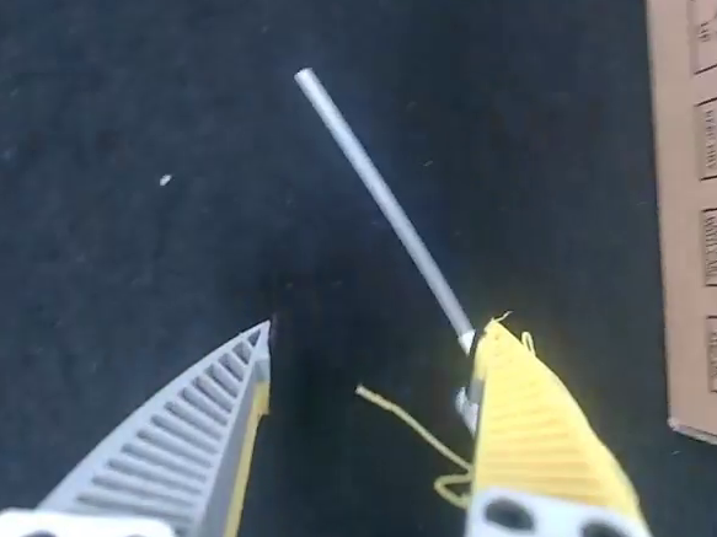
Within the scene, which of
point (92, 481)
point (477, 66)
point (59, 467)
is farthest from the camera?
point (477, 66)

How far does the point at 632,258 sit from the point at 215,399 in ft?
0.453

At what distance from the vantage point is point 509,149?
0.170m

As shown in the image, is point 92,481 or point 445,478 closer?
point 92,481

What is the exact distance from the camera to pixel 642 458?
175 mm

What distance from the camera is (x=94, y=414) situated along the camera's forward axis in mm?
132

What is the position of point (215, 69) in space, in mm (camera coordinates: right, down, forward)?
(-38, -53, 147)

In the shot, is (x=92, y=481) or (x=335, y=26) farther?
(x=335, y=26)

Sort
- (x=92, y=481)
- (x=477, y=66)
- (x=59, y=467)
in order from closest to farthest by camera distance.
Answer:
(x=92, y=481), (x=59, y=467), (x=477, y=66)

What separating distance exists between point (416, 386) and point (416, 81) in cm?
8.7

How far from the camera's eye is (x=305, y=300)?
0.149 m

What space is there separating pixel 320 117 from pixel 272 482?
98 mm

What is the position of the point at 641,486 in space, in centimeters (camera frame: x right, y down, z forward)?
(8.6, 6.6, 17.4)

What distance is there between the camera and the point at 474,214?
0.165m

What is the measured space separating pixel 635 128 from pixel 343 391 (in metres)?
0.126

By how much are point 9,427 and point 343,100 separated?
4.60 inches

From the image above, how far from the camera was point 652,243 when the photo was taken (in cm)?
18.2

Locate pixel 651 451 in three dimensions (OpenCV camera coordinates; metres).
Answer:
(0.090, 0.056, 0.176)

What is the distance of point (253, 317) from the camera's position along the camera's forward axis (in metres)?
0.144

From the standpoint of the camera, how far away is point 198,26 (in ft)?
0.480

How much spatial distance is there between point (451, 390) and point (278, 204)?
7.1 cm

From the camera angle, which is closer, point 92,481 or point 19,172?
point 92,481

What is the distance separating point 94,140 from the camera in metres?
0.137
